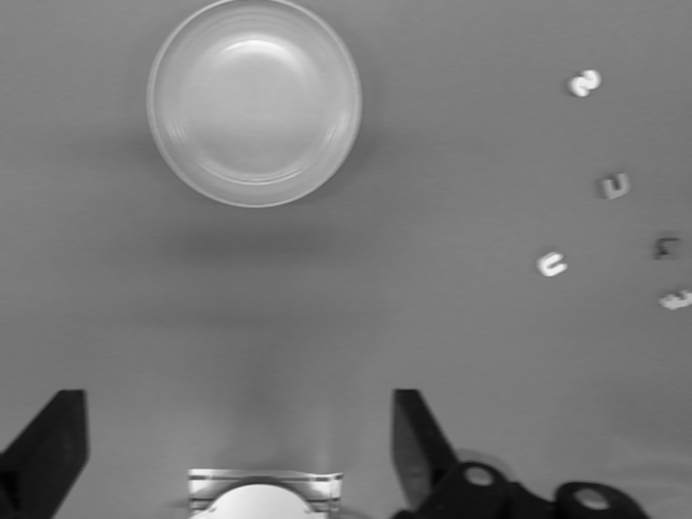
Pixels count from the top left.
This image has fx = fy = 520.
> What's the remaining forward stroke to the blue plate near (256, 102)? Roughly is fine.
35 cm
